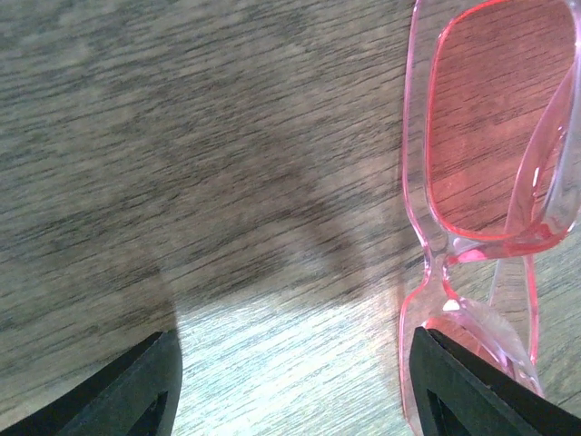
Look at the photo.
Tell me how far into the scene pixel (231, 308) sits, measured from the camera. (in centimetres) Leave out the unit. 9.9
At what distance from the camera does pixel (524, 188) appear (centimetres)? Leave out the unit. 11.7
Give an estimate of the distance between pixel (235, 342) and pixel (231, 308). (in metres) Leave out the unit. 0.011
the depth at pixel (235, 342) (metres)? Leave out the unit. 0.102
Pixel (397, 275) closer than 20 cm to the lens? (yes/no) Yes
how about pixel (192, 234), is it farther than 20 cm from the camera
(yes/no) No
